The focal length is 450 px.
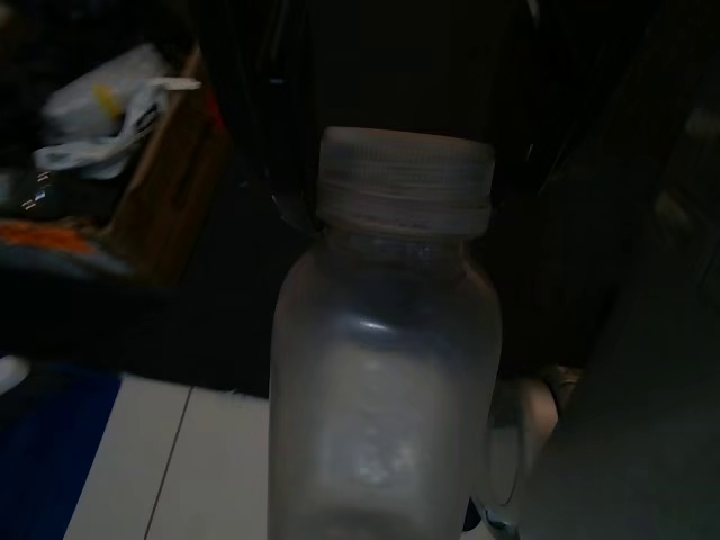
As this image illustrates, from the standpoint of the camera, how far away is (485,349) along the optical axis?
4.03 inches

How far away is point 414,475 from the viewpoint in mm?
109

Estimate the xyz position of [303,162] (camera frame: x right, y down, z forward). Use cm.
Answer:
(-1.0, -2.0, 7.8)

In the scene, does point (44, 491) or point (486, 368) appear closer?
point (486, 368)

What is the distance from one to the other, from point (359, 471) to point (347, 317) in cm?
4.2

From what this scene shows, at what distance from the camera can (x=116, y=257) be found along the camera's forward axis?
415 millimetres

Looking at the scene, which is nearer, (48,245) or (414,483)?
(414,483)

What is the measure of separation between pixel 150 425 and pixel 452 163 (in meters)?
0.491

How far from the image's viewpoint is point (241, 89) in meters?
0.066

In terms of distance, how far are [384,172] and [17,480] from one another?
0.559 meters

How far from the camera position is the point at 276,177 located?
0.260ft

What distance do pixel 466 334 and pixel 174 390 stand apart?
46.1cm

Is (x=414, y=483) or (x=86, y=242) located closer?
(x=414, y=483)

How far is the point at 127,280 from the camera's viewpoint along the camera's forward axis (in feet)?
1.591

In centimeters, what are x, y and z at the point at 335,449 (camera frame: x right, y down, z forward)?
(-0.7, 4.2, 10.8)

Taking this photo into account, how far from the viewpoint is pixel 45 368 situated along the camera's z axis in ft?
1.469

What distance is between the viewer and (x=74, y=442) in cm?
46.5
